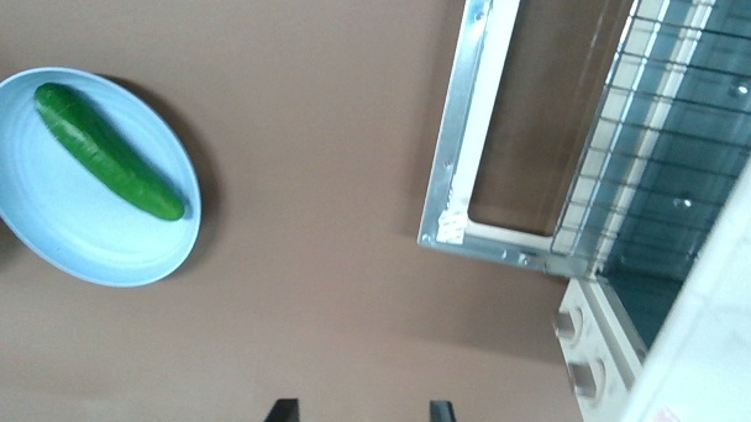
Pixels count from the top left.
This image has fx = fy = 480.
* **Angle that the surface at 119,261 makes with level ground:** 20°
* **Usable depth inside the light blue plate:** 1.6 cm
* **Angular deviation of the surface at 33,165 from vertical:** 84°
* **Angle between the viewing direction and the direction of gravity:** 23°
